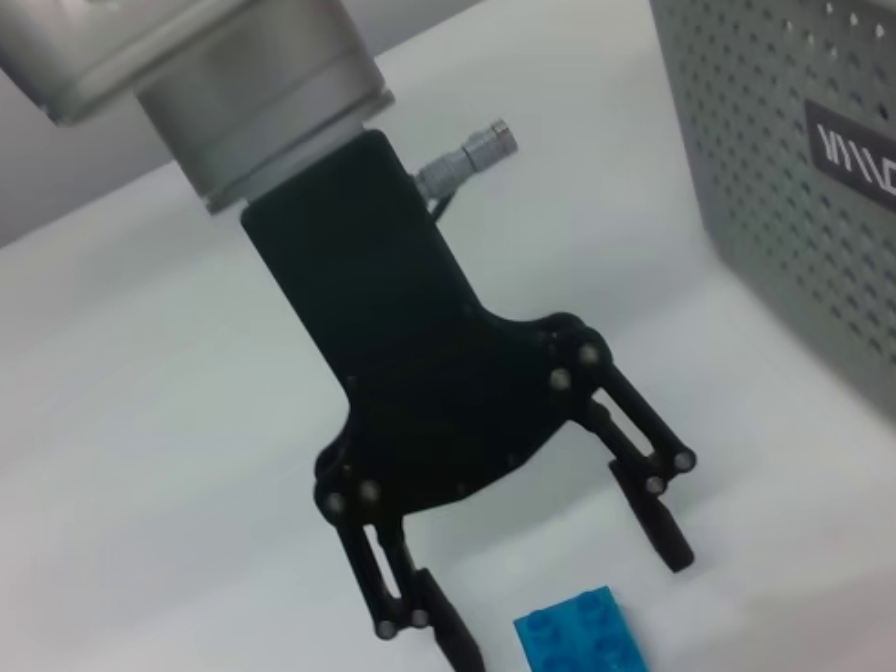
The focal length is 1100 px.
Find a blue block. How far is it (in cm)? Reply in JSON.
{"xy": [579, 647], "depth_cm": 32.6}
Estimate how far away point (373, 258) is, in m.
0.28
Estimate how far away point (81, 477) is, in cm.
50.5
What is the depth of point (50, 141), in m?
0.76
